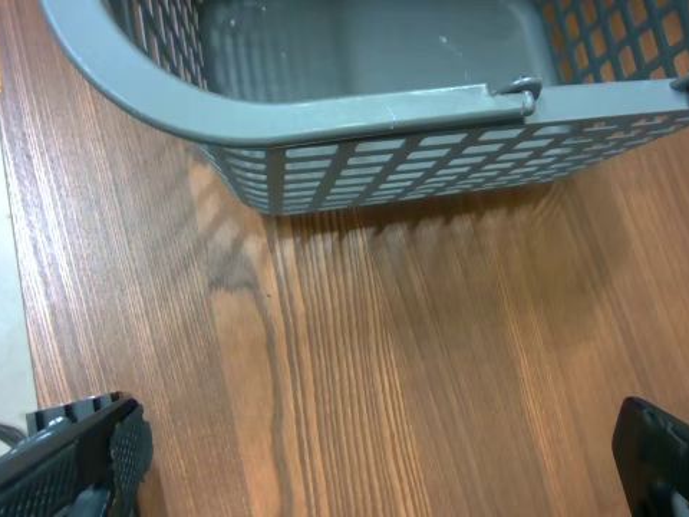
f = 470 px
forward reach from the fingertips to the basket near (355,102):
110 mm.
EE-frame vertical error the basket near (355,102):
Up by 48 mm.
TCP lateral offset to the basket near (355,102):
Left by 10 mm.
